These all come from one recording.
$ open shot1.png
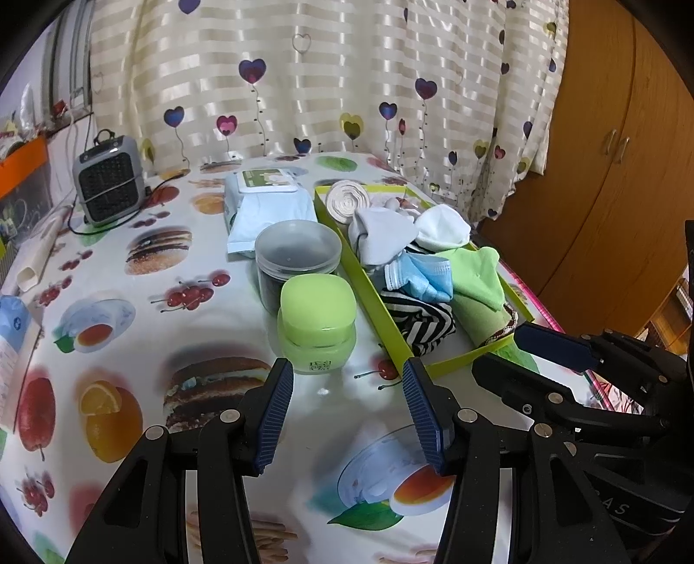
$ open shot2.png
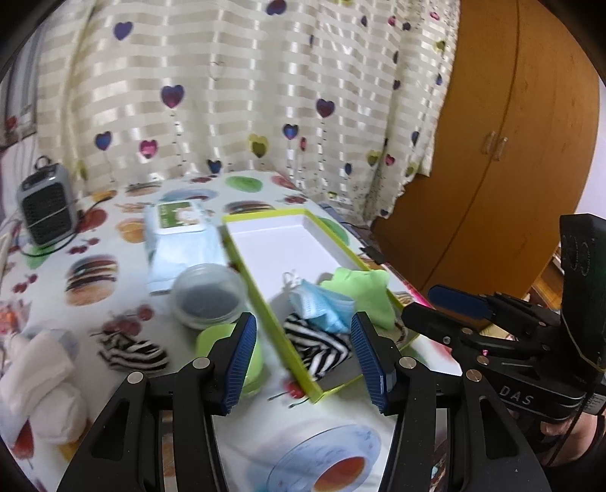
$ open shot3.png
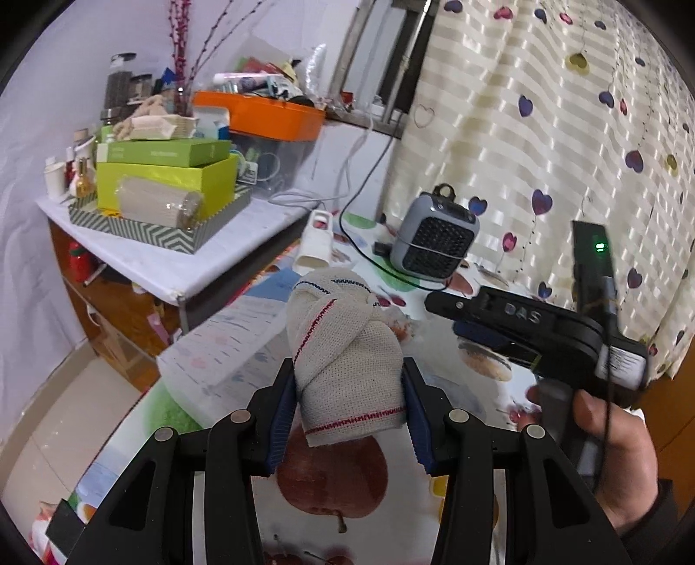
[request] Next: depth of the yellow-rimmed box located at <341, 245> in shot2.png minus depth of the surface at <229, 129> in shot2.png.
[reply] -18 cm.
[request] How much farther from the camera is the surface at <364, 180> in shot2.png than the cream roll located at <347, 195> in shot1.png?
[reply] 65 cm.
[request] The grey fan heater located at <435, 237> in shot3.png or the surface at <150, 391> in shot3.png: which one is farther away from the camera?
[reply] The grey fan heater located at <435, 237> in shot3.png.
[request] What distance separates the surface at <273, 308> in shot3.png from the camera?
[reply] 18 cm.
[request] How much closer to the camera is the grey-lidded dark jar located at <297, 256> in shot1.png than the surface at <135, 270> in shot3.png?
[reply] 6 cm.
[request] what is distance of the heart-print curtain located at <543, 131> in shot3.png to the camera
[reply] 40 cm.
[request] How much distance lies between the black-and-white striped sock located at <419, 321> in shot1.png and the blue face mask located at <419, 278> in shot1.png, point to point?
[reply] 3 cm.
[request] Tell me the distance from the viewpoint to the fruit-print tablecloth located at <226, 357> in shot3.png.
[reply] 14 cm.
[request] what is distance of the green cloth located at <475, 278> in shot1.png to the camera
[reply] 23 cm.
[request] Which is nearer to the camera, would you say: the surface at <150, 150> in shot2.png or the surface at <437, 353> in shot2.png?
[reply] The surface at <437, 353> in shot2.png.
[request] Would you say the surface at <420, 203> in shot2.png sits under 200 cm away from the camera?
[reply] Yes.
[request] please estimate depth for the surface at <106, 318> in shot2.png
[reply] 19 cm.
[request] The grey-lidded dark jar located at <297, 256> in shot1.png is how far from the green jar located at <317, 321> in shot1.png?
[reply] 6 cm.
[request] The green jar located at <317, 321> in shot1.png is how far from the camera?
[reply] 16 cm.
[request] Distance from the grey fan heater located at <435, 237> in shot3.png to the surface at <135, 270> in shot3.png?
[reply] 42 cm.
